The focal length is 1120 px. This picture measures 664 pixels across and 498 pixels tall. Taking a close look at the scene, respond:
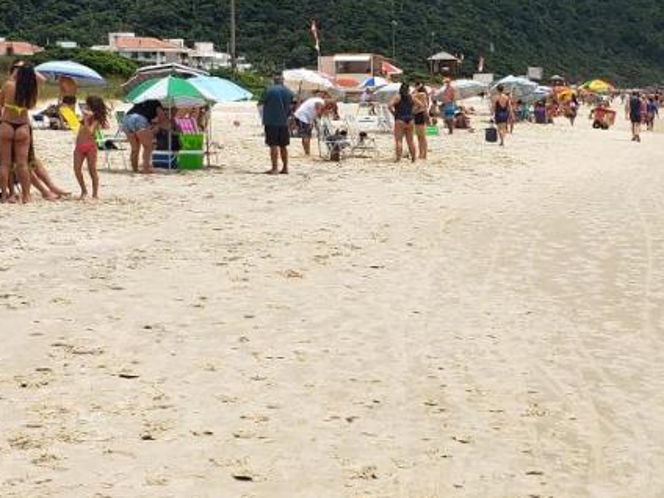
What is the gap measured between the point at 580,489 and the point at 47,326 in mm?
3466

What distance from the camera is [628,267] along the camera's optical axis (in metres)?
9.06

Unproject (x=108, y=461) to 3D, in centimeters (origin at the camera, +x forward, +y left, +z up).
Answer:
(441, 82, -79)

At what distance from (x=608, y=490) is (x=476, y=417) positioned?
0.96 metres

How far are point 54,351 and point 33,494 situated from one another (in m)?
1.97

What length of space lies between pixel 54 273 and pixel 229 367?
2805mm

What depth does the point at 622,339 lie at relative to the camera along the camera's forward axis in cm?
653

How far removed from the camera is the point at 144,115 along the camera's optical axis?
16104mm

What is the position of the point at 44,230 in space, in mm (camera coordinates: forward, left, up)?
(10215, 2483, 173)

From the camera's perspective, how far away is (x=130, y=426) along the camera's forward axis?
481cm

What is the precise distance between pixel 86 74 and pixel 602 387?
14742mm

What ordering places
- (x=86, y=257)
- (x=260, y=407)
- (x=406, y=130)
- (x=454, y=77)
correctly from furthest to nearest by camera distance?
(x=454, y=77)
(x=406, y=130)
(x=86, y=257)
(x=260, y=407)

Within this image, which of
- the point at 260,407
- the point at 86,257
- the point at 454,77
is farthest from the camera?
the point at 454,77

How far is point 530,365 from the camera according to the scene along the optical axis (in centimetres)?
590

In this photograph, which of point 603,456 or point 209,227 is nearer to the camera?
point 603,456

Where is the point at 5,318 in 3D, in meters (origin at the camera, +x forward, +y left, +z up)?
(6.69, 1.83, -0.39)

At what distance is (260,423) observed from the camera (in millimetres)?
4854

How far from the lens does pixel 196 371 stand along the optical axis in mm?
5645

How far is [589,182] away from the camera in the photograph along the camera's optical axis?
55.7 feet

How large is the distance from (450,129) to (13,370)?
26.1m

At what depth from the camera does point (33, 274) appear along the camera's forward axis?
805cm

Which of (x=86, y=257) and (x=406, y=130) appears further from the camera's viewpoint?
(x=406, y=130)

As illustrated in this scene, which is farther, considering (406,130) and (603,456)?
(406,130)
